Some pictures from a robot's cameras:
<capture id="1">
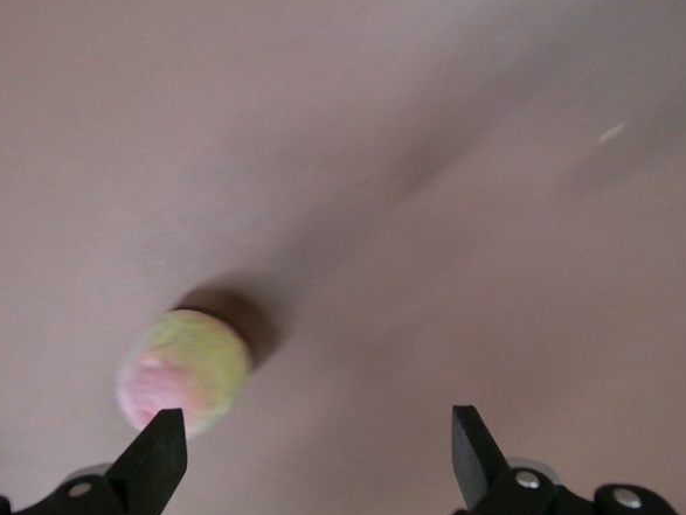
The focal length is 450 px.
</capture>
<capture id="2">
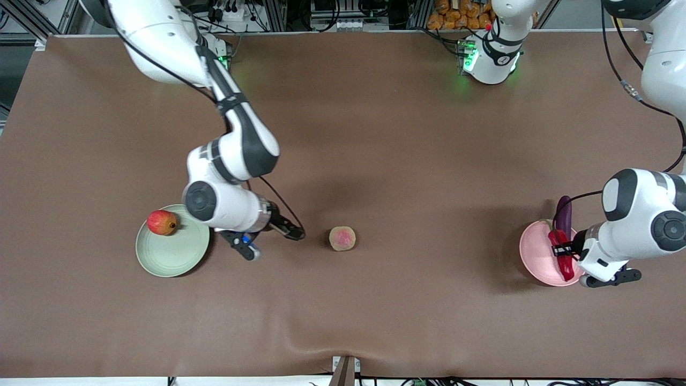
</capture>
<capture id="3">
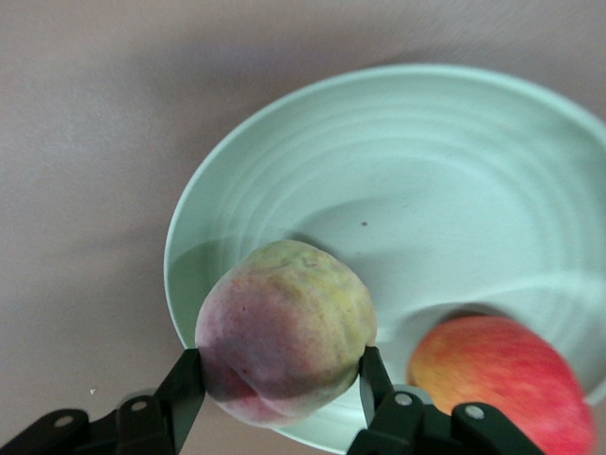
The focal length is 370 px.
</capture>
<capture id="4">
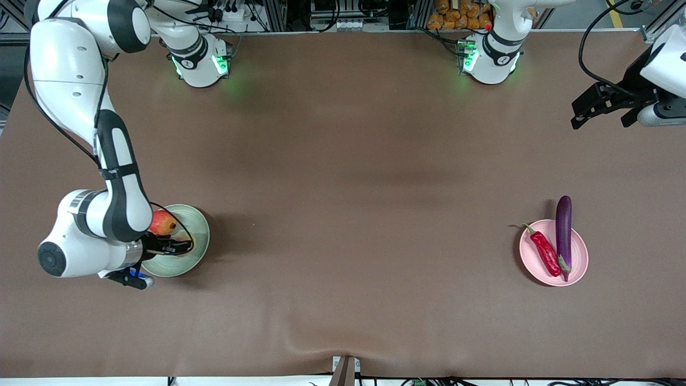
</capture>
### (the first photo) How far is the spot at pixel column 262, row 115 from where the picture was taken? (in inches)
9.6

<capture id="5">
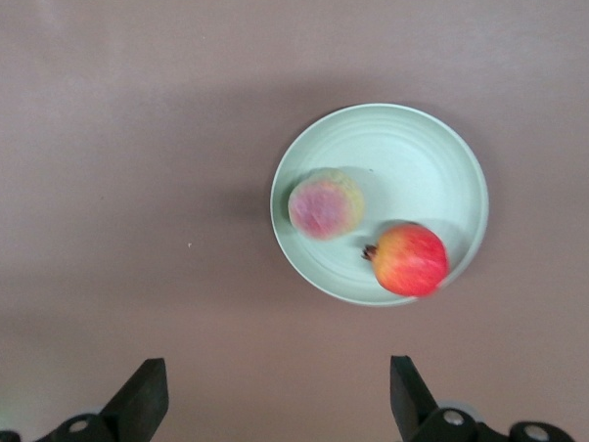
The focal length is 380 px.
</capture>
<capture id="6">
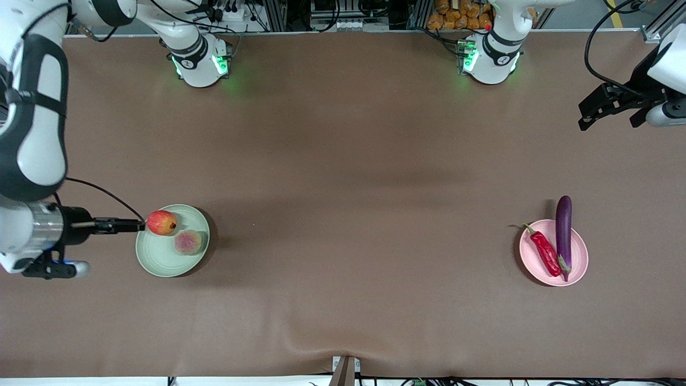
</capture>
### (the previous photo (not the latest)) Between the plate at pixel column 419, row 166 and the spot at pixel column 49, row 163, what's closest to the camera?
plate at pixel column 419, row 166

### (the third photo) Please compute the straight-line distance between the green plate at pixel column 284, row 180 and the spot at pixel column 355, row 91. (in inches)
2.1

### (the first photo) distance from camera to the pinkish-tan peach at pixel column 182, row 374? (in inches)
9.9

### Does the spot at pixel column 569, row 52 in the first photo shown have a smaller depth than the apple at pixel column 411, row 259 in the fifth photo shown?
Yes

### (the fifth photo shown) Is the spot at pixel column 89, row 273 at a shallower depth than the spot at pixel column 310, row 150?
No

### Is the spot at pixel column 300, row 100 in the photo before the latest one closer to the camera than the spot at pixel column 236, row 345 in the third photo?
No

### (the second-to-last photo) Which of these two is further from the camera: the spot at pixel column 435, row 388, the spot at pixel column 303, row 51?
spot at pixel column 435, row 388

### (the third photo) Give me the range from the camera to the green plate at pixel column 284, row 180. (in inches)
7.1

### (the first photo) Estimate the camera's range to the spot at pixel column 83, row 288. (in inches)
12.0

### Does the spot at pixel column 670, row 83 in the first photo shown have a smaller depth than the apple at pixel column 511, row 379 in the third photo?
No

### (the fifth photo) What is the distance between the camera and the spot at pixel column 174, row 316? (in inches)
21.3

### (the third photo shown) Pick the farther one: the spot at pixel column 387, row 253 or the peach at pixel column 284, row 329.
spot at pixel column 387, row 253

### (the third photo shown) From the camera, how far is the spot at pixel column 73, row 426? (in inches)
4.0

